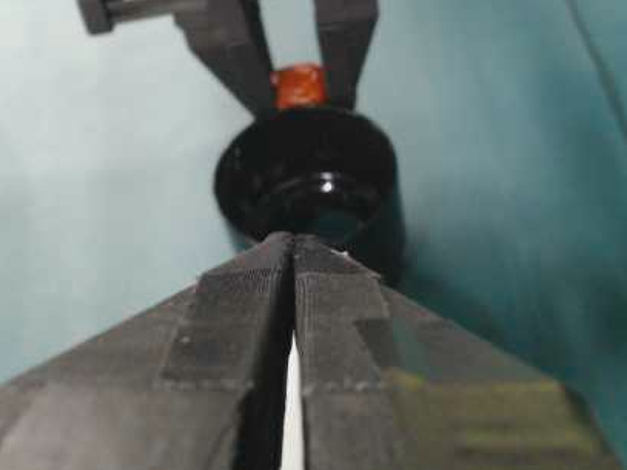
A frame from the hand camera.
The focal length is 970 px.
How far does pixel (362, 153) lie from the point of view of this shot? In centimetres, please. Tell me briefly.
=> 39.6 centimetres, roughly.
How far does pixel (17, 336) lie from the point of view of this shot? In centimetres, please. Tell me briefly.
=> 42.1 centimetres, roughly.
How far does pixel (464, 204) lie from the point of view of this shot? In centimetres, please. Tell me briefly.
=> 43.0 centimetres, roughly.
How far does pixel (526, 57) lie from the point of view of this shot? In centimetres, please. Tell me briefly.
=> 48.1 centimetres, roughly.
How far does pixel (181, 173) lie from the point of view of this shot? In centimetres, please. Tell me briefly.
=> 46.6 centimetres, roughly.
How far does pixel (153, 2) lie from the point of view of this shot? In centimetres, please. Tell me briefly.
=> 35.5 centimetres, roughly.
